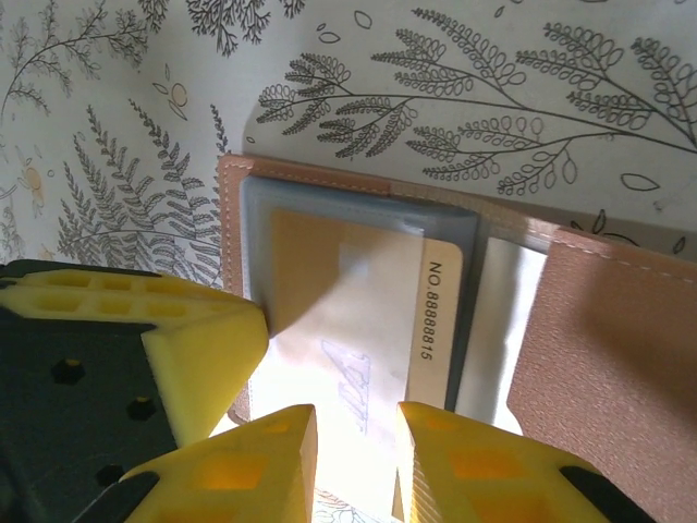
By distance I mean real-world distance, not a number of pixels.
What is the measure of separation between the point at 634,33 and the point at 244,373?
0.117 metres

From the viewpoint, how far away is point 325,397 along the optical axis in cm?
12.6

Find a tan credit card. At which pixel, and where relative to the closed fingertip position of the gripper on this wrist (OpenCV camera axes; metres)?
[359,305], offset (0.001, -0.024, 0.016)

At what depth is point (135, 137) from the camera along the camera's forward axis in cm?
16.0

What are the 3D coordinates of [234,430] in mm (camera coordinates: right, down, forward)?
(-21, 31, 77)

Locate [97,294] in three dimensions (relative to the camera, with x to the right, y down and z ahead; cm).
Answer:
(-6.4, 0.9, 10.7)

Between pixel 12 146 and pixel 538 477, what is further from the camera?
pixel 12 146

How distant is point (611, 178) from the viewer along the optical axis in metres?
0.084

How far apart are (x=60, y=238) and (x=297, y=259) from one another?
0.553 ft

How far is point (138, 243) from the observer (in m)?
0.180

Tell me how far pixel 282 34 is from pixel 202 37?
32 millimetres

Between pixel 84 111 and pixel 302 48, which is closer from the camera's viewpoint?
pixel 302 48

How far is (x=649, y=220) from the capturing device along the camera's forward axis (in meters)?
0.083

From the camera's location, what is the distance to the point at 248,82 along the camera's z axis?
0.124m

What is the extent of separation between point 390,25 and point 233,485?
0.330 feet

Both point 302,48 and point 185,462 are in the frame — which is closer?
point 185,462

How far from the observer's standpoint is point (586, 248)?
0.082 meters

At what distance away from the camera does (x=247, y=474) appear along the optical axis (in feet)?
0.231
